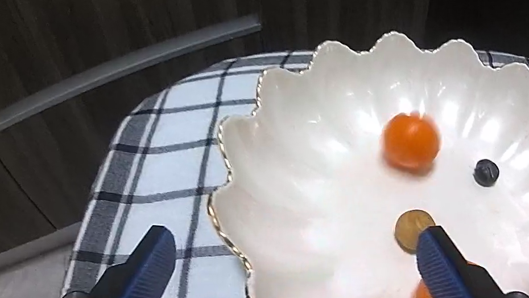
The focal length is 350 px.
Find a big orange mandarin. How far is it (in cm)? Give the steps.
Position in the image: (408, 137)
Opposite edges: (411, 114), (411, 171)
Size in pixels = 171 - 114 = 57 px
Actual size ~ 4.3 cm
Distance from the camera = focal length * actual size / size in pixels = 350 * 4.3 / 57 = 26.4 cm
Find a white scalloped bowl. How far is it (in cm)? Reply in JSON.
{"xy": [310, 201], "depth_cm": 25.0}
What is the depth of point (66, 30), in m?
0.465
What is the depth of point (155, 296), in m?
0.089
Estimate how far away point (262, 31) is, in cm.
65.4
